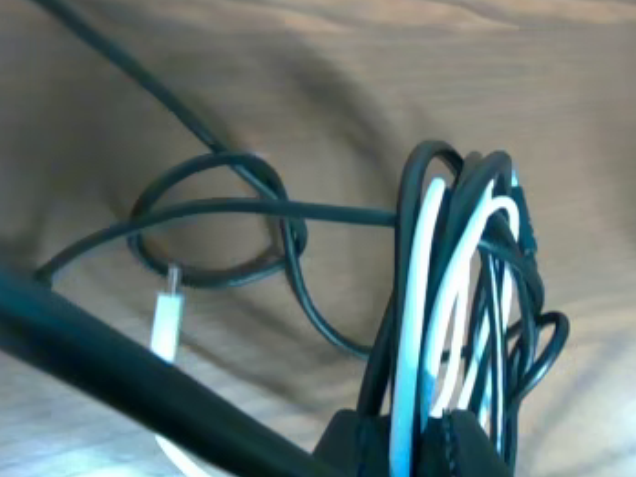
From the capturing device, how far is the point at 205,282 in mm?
237

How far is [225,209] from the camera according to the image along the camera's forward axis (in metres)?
0.24

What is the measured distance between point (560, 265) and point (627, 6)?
18.1 centimetres

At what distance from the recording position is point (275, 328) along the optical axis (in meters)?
0.24

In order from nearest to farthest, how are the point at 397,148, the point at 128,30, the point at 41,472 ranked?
the point at 41,472
the point at 128,30
the point at 397,148

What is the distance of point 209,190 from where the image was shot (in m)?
0.24

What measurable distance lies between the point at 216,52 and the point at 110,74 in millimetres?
42

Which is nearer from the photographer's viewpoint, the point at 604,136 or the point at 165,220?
the point at 165,220

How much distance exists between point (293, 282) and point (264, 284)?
0.01m

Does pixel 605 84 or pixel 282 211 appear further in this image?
pixel 605 84

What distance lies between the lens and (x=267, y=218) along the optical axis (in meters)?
0.25

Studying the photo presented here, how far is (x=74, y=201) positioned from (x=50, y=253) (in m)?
0.02

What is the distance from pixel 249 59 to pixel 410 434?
0.20m

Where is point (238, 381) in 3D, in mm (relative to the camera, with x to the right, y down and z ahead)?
(-30, 55, 237)

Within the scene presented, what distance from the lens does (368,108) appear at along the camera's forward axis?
27.3 centimetres

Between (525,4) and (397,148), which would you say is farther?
(525,4)

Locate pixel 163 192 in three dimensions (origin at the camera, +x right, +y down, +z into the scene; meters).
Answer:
(-0.057, -0.017, 0.235)

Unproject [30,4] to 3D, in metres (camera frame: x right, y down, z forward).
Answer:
(-0.102, -0.084, 0.227)

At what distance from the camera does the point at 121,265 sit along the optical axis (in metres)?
0.23

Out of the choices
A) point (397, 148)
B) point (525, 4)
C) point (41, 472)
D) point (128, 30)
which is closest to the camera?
point (41, 472)

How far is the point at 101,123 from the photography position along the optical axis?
9.10 inches

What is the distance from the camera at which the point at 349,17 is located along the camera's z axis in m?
0.28
